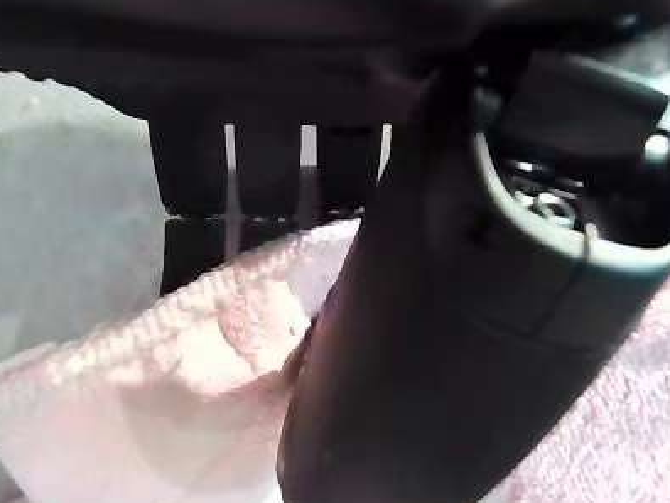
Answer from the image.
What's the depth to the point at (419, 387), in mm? ~67 mm
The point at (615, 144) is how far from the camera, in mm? ~56 mm
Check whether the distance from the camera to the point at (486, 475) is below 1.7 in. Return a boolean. false
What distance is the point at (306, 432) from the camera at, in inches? ~3.5 in
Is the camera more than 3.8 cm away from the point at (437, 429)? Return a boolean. true
